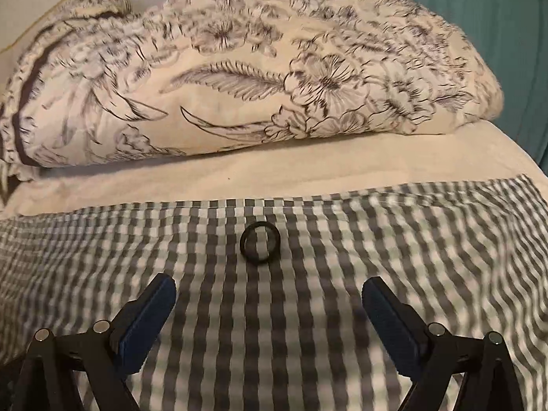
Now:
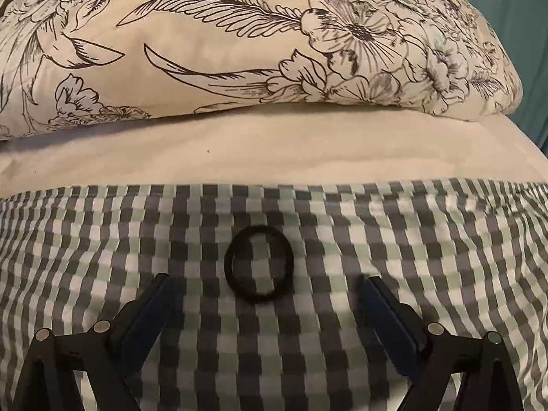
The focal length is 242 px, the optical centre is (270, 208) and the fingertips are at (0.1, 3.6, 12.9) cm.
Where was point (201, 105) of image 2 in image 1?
[222, 146]
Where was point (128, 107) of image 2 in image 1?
[171, 148]
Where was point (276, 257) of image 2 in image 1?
[270, 240]
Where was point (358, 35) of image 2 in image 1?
[327, 86]
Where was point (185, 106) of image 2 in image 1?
[211, 147]
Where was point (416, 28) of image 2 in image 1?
[377, 67]
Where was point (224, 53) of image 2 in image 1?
[234, 112]
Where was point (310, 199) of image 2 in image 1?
[293, 206]
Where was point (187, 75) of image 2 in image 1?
[212, 128]
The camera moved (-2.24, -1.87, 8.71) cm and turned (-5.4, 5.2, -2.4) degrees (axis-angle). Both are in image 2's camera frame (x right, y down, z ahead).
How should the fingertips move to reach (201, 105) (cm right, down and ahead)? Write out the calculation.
Same point in image 1: (222, 146)
Lens distortion: too large to triangulate
Depth by eye ≈ 17.9 cm
Right of the camera ≈ -5.6 cm
Down from the camera ≈ -8.4 cm
Offset = (right, down, depth) - fingertips = (-5.6, -8.4, 17.9) - (0.1, 3.6, 12.9) = (-5.7, -12.0, 5.0) cm
Would the fingertips close on that exact spot? no
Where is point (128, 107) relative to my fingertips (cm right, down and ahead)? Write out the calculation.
Same point in image 1: (171, 148)
Lens distortion: too large to triangulate
Depth by eye ≈ 16.2 cm
Right of the camera ≈ -11.7 cm
Down from the camera ≈ -8.4 cm
Offset = (right, down, depth) - fingertips = (-11.7, -8.4, 16.2) - (0.1, 3.6, 12.9) = (-11.8, -12.0, 3.3) cm
Would the fingertips close on that exact spot? no
